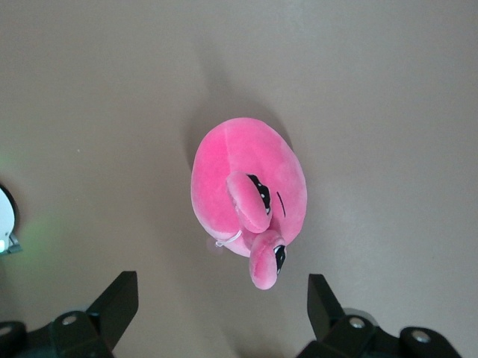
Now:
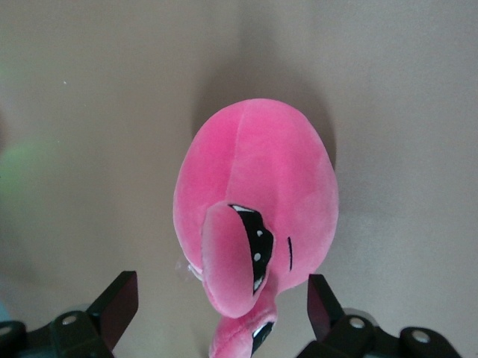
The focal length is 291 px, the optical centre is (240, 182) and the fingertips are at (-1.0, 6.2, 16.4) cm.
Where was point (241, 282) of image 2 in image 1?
[258, 204]
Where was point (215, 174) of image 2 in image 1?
[220, 167]
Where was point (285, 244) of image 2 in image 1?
[276, 196]
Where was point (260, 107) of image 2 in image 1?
[234, 122]
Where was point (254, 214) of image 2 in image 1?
[253, 176]
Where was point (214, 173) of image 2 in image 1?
[219, 166]
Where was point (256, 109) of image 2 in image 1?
[232, 124]
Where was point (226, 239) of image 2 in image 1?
[243, 184]
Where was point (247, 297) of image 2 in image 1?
[264, 214]
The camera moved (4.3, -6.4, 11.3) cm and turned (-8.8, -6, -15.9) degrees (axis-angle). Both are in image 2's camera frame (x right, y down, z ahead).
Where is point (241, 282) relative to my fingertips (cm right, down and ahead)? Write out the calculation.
Match in image 1: (258, 204)
Lens distortion: small
Without the rotation = (258, 204) rotated by (8.8, 6, 15.9) degrees = (288, 168)
Parallax in y = 168 - 282 = -114 px
Pixels from centre = 168 - 182 = -14 px
Depth = (focal length * move down - pixels from centre * move ahead) / parallax = (291 * (-6.4) - (-14) * 11.3) / (-114) = (-1862.4 - (-158.2)) / (-114) = -1704.2 / (-114) = 14.9 cm
Right of the camera = (x - centre x) * depth / focal length = (241 - 240) * 14.9 / 291 = 0.1 cm
Down from the camera = (y - centre y) * depth / focal length = (282 - 182) * 14.9 / 291 = 5.1 cm
Offset = (right, down, depth) - fingertips = (0.1, 5.1, 14.9) - (-1.0, 6.2, 16.4) = (1.1, -1.1, -1.5) cm
Is that point where the fingertips would close? maybe
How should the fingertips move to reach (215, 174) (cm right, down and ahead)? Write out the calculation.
Match in image 1: (220, 167)
Lens distortion: small
Without the rotation = (220, 167) rotated by (8.8, 6, 15.9) degrees = (261, 121)
Parallax in y = 121 - 174 = -53 px
Pixels from centre = 121 - 182 = -61 px
Depth = (focal length * move down - pixels from centre * move ahead) / parallax = (291 * (-6.4) - (-61) * 11.3) / (-53) = (-1862.4 - (-689.3)) / (-53) = -1173.1 / (-53) = 22.1 cm
Right of the camera = (x - centre x) * depth / focal length = (215 - 240) * 22.1 / 291 = -1.9 cm
Down from the camera = (y - centre y) * depth / focal length = (174 - 182) * 22.1 / 291 = -0.6 cm
Offset = (right, down, depth) - fingertips = (-1.9, -0.6, 22.1) - (-1.0, 6.2, 16.4) = (-0.9, -6.8, 5.7) cm
Is that point where the fingertips would close? no
